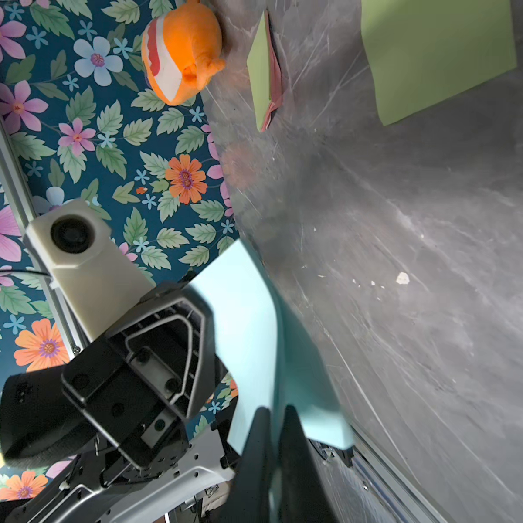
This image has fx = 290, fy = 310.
(1) Someone says the orange plush fish is nearer to the camera than the green page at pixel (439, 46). Are they right?
Solution: no
(2) Which of the orange plush fish or the green page does not have the other one to its left, from the camera's view?
Solution: the orange plush fish
(3) If the photo is rotated 180 degrees, on which side of the green page does the orange plush fish appear, left or right?
Solution: right
(4) If a function returns true when its first argument is farther from the camera, does `check(the green page, the orange plush fish)` return true?
Solution: no
